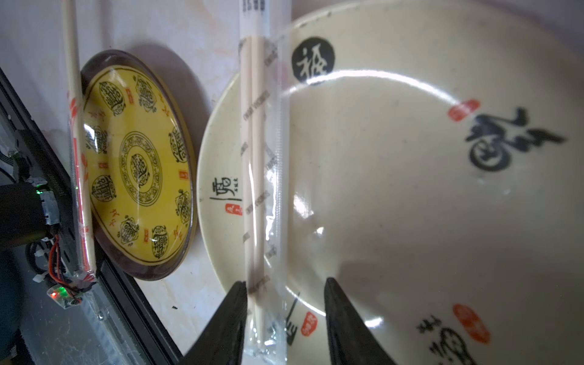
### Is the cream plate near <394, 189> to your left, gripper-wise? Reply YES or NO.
NO.

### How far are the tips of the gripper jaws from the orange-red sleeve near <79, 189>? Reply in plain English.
The gap between the jaw tips and the orange-red sleeve near <79, 189> is about 18.6 cm.

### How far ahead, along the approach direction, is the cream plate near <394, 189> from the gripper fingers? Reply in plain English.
Moving straight along its axis, the tool tip reaches the level of the cream plate near <394, 189> after 1.0 cm.

